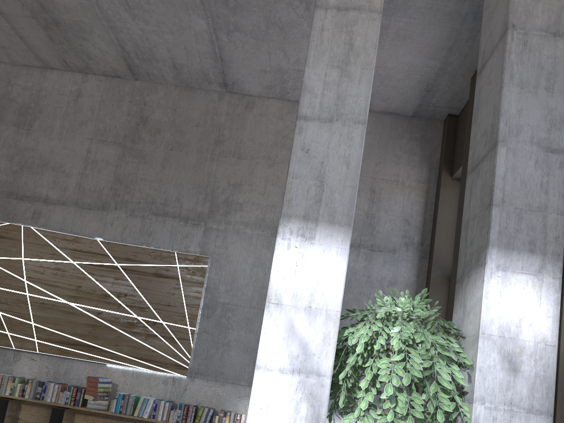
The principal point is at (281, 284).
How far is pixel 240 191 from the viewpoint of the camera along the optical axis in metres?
6.30

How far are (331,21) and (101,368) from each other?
15.6ft

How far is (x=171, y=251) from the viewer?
616 cm

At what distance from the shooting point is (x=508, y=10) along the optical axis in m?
2.88

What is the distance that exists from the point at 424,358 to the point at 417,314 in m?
0.28

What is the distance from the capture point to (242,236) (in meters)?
6.20

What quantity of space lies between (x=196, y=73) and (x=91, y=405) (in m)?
4.31

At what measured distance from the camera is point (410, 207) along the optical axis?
6204 mm

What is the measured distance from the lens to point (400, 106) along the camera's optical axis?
6.23m

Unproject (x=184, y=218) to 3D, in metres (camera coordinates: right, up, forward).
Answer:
(-1.26, 0.85, 6.26)

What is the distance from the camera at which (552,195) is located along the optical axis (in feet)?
8.74

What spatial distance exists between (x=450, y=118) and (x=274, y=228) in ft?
8.77

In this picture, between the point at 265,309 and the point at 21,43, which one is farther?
the point at 21,43

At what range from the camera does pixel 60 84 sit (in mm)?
6622

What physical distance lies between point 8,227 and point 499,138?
567cm

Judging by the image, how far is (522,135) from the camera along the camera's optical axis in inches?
107

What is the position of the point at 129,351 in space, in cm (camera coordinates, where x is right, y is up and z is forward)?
(-187, -82, 592)

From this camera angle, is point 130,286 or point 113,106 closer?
point 130,286

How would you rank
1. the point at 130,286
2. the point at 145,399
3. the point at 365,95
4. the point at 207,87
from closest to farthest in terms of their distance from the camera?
1. the point at 365,95
2. the point at 145,399
3. the point at 130,286
4. the point at 207,87

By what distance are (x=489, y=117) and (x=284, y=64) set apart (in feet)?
11.4

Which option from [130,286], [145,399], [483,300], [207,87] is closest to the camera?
[483,300]

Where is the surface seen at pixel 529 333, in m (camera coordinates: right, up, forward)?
(1.30, -0.26, 2.54)

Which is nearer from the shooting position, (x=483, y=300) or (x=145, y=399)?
(x=483, y=300)
